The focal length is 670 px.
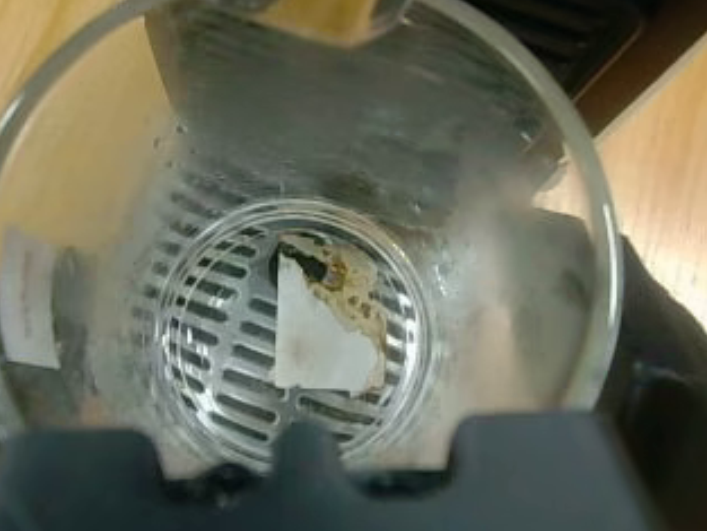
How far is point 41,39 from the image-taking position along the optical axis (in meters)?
0.196

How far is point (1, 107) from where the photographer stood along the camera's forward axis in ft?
0.621

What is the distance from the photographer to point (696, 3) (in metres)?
0.082

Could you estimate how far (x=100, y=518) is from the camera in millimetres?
49

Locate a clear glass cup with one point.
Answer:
(283, 251)

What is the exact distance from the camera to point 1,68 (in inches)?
7.57

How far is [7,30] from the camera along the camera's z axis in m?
0.196
